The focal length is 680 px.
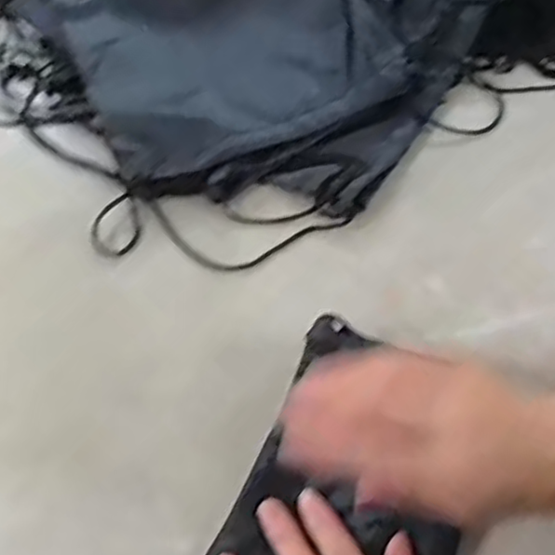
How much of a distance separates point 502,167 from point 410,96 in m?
0.104

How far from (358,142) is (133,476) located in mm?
295

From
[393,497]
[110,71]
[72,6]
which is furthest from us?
[72,6]

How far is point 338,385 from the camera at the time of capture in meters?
0.352

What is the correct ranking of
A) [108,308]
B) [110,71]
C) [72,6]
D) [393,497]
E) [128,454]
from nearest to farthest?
[393,497]
[128,454]
[108,308]
[110,71]
[72,6]

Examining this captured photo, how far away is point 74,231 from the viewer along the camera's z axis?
57.3 cm

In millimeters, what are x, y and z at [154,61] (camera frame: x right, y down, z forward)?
(-105, -189, 605)

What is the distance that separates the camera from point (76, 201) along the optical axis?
59.0 centimetres

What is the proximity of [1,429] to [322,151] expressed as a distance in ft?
0.994

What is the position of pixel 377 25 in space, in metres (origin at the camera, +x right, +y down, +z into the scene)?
(0.089, -0.225, 0.590)

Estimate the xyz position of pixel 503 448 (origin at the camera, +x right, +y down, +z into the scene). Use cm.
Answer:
(11.2, 8.5, 33.3)

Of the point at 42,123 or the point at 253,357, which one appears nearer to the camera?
the point at 253,357

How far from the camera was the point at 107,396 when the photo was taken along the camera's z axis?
49.5cm

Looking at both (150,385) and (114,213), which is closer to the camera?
(150,385)

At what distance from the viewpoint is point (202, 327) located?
503mm

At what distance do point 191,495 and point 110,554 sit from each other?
55 millimetres

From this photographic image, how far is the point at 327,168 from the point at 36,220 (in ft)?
0.793

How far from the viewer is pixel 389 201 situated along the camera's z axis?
1.706ft

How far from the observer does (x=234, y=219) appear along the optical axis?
54.7 cm

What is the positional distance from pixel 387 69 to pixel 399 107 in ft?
0.121

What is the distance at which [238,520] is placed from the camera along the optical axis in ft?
1.379

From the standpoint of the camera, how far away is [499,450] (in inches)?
13.11

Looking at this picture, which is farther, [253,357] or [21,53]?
[21,53]
